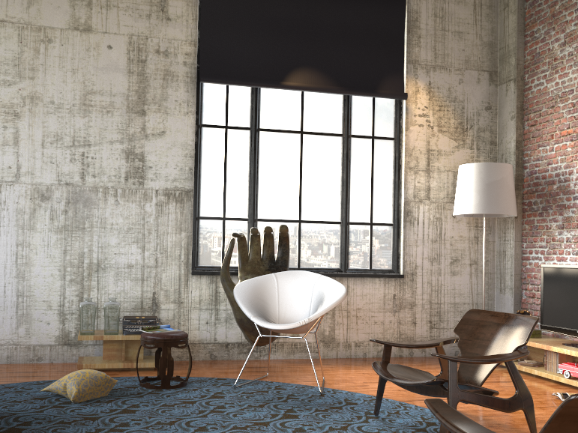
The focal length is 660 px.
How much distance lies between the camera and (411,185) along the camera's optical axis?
7993 millimetres

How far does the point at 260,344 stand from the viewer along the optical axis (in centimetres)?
701

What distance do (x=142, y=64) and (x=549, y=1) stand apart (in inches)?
182

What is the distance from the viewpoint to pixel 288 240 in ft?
23.0

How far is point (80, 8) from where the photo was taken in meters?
7.06

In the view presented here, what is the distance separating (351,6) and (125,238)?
374cm

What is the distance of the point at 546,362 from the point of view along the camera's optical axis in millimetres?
6680

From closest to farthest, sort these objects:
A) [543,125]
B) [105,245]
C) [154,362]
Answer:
[154,362], [105,245], [543,125]

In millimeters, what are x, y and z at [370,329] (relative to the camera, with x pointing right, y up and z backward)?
(955, -1321, -7769)

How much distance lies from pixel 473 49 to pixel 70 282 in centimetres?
551

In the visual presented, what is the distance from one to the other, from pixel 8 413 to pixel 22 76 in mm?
3704

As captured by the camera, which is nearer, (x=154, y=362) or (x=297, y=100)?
(x=154, y=362)

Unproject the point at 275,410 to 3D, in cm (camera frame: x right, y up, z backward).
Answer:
(-10, -146, -496)

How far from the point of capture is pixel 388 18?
7.98 m

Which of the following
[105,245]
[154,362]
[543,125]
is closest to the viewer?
[154,362]

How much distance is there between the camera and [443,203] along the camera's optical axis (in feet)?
26.6

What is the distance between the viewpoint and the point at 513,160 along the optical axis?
8002 millimetres

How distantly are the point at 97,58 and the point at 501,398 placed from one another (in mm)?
5243

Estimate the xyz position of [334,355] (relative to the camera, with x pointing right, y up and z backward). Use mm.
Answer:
(526, -1603, -7632)

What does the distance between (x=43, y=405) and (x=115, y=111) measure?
3359 mm

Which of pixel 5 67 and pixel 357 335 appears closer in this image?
pixel 5 67

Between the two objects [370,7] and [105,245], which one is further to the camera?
[370,7]

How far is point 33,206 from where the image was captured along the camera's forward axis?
22.4 feet
